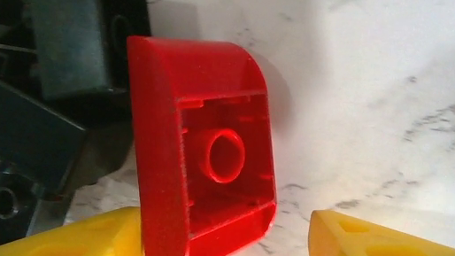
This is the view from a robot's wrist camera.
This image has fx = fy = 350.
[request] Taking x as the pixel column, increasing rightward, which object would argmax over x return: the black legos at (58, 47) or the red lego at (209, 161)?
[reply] The red lego.
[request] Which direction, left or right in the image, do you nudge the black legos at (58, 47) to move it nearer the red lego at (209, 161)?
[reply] Right.
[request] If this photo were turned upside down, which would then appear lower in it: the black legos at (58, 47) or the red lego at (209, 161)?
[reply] The black legos.
